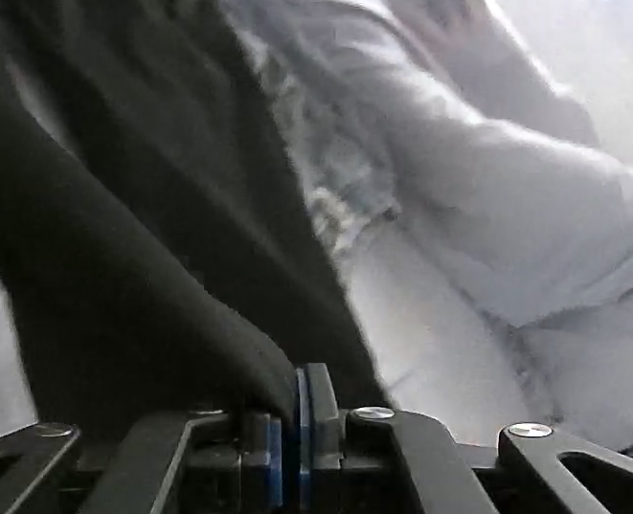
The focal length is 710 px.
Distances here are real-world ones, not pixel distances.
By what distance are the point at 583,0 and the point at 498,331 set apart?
77.3 cm

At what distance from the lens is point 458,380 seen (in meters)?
0.925

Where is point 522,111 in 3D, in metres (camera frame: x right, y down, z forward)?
(0.350, -0.243, 1.172)

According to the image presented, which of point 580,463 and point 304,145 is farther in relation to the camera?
point 304,145

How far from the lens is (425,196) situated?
1005 millimetres

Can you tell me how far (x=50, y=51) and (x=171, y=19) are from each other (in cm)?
17.6

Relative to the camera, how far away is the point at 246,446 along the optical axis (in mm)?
103

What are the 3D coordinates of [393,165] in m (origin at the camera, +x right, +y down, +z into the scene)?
(0.102, -0.122, 0.955)

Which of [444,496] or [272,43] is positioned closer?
[444,496]

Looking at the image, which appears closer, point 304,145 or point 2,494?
point 2,494

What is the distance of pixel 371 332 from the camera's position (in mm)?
784

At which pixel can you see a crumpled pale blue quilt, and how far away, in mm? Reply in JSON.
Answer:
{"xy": [440, 103], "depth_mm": 967}

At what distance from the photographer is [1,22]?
0.501 meters

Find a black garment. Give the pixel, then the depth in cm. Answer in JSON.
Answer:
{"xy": [105, 65], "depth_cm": 55.5}

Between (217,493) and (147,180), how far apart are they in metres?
0.471

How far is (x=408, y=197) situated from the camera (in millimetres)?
1016

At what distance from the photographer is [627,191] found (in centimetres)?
104.7

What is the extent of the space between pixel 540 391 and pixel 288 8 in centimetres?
72.9

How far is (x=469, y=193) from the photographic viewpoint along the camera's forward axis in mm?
991
